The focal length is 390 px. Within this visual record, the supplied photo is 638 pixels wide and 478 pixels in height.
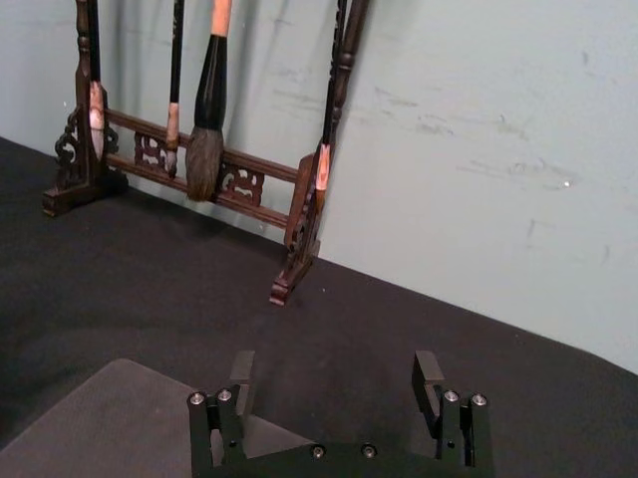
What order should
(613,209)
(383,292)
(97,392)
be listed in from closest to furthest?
(97,392)
(613,209)
(383,292)

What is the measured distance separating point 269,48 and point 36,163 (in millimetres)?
336

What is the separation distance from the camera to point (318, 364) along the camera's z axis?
0.29 m

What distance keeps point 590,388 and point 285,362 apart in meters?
0.25

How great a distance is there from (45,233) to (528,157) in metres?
0.43

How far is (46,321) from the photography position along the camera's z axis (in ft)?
0.90

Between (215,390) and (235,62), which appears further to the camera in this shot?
(235,62)

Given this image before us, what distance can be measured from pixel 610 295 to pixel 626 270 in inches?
1.02

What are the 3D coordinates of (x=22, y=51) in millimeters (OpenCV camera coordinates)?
(-356, -228, 472)

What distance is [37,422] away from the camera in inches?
8.33

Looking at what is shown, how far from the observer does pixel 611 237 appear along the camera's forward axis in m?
0.32

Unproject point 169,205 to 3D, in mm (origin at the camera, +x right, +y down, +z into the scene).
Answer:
(-171, -39, 458)

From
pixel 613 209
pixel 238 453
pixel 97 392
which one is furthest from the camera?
pixel 613 209

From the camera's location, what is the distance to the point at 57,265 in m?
0.33

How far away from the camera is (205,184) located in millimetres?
347

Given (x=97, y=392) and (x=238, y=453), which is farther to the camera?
(x=97, y=392)

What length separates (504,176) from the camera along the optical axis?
0.33m

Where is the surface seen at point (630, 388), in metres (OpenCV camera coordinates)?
(0.268, 0.128, 0.332)

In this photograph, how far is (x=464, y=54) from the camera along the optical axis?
30.9 centimetres

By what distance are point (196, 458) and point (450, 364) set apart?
0.808 ft

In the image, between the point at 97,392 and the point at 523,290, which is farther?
the point at 523,290

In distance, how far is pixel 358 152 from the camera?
0.37 metres

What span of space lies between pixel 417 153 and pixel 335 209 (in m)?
0.10
